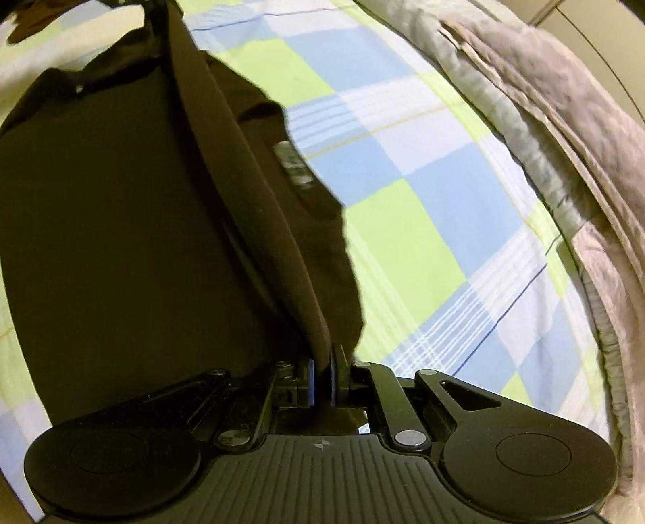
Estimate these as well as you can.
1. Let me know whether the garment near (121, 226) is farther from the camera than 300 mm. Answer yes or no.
No.
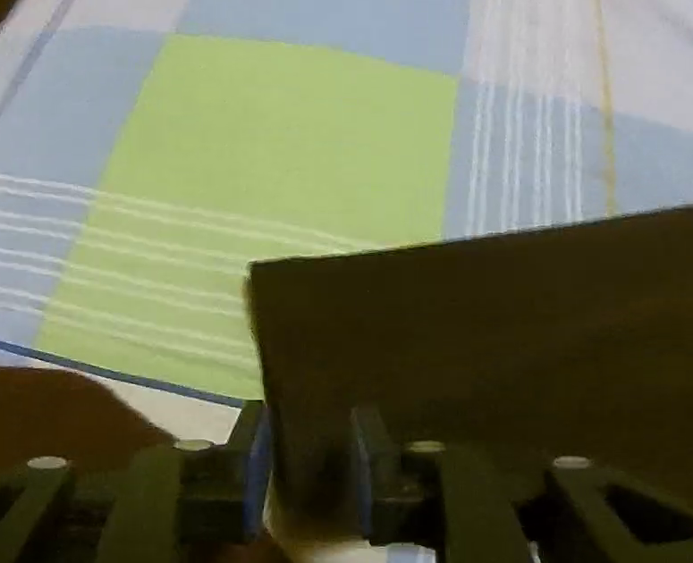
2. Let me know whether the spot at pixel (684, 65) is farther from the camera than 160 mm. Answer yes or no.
Yes.
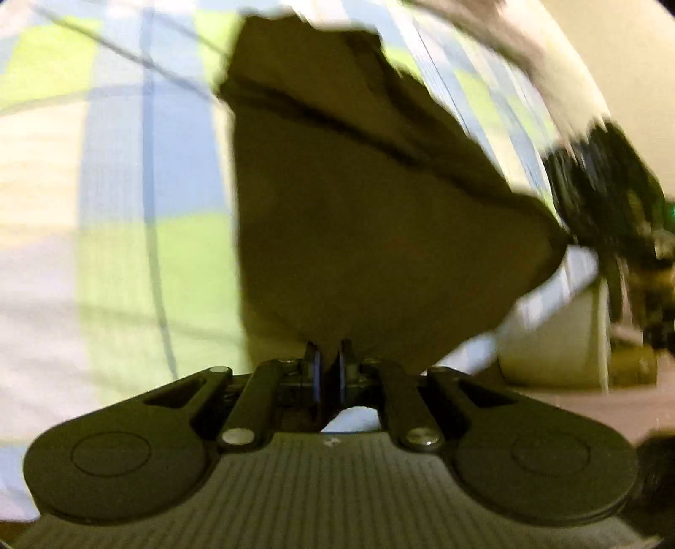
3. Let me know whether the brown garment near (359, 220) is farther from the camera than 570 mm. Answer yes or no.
No.
